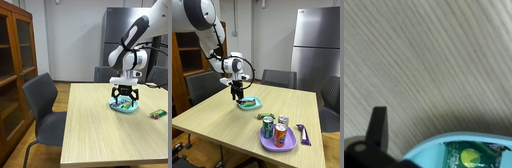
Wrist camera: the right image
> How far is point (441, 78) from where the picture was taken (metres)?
It's 0.230 metres away.
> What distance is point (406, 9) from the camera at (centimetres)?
Point (406, 9) sits about 21.7 centimetres away.
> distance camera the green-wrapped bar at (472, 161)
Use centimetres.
About 23.8 centimetres.
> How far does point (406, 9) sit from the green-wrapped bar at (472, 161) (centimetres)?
Around 12.9 centimetres, point to point.
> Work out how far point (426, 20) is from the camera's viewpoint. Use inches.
It's 8.6 inches away.
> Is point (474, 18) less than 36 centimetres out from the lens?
Yes
